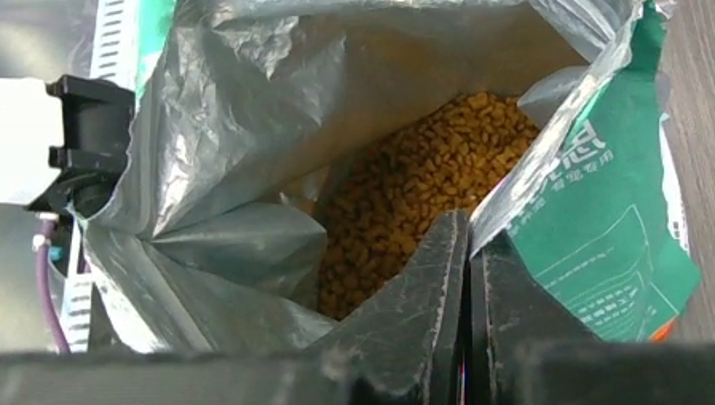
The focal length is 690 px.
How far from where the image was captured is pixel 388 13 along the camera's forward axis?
17.4 cm

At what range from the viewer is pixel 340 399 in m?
0.04

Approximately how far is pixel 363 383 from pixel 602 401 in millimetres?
14

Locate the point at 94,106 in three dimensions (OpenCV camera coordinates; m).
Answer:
(-0.164, -0.062, 0.469)

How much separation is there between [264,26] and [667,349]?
0.15 metres

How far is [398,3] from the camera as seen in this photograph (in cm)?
17.1

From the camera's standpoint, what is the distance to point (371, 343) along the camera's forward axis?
0.271 feet

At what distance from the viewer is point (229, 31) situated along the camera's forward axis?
0.17m

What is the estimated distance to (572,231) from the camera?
5.61 inches

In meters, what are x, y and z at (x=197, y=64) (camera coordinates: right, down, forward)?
(-0.036, -0.032, 0.167)

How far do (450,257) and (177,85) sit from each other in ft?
0.27

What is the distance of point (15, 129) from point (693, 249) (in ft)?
1.42

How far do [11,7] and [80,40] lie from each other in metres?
0.10

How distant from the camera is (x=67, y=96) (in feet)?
1.51

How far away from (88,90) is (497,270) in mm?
419

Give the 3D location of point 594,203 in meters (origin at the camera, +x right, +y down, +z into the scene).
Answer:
(0.051, 0.000, 0.142)

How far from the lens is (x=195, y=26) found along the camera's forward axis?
16.7 cm

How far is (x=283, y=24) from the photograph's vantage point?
0.564ft
